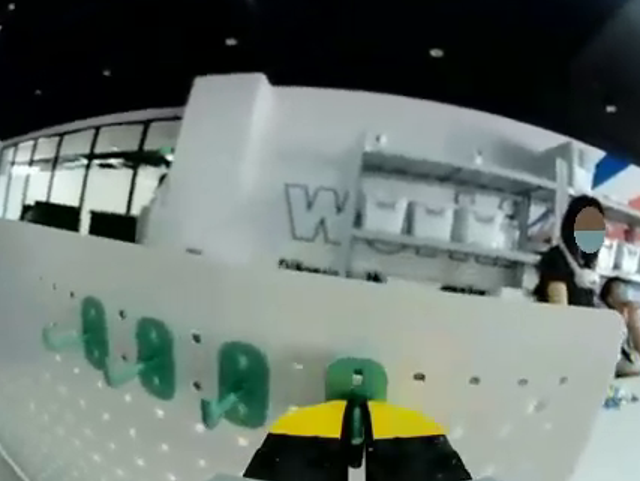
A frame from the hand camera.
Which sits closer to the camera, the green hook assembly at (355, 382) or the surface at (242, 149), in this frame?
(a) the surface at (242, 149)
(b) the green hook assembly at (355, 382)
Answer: (b)
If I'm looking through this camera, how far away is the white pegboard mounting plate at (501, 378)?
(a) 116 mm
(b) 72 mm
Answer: (a)
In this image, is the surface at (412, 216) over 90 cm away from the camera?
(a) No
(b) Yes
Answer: (b)
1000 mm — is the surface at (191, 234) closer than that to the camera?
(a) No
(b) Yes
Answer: (a)
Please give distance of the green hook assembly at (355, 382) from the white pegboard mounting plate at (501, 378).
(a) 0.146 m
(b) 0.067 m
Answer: (b)
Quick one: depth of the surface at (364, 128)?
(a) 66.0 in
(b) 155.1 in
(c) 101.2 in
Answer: (c)
